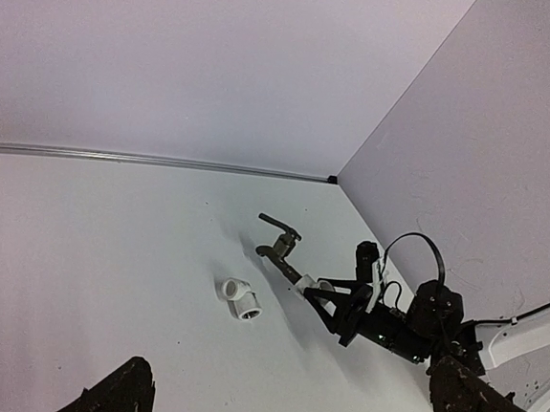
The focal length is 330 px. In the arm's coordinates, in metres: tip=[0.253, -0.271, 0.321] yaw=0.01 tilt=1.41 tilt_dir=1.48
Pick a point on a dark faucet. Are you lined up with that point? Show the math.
Dark faucet: at (277, 245)
Spot straight below the gripper: below the picture
Gap right in the picture ≈ 0.113 m
Gap up in the picture ≈ 0.347 m
Picture right, in the arm's axes = (cos(yaw), sin(yaw)) = (cos(0.01), sin(0.01)) = (1.000, 0.010)
Picture up, in the arm's axes = (-sin(yaw), cos(yaw)) = (-0.010, 1.000)
Move = gap right × picture right + gap up × picture up = 0.113 × (1.000, 0.010) + 0.347 × (-0.010, 1.000) = (0.110, 0.348) m
Goal = tip + move = (0.253, -0.271) + (0.110, 0.348) = (0.363, 0.077) m
Distance to move = √(0.110² + 0.348²) = 0.365 m
Lined up (within 0.02 m)? 0.365 ≥ 0.02, so no
